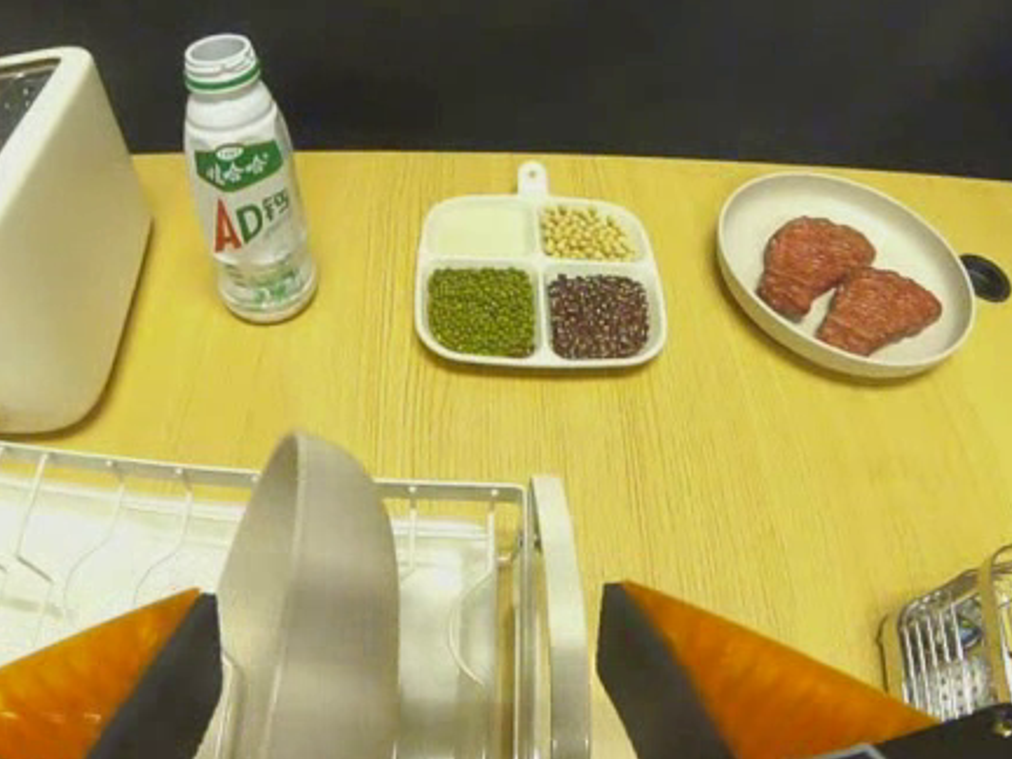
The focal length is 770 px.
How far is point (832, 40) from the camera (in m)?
0.620
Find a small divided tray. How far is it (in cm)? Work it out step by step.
Pixel: (479, 228)
Edge pixels: (418, 265), (654, 265)
Span in the image = 654 - 418 = 236 px
Real span ≈ 16.3 cm
Depth = focal length * real span / span in the image = 770 * 16.3 / 236 = 53.2 cm
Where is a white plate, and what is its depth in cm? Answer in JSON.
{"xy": [781, 197], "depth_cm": 56.4}
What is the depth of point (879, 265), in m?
0.522
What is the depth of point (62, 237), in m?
0.387
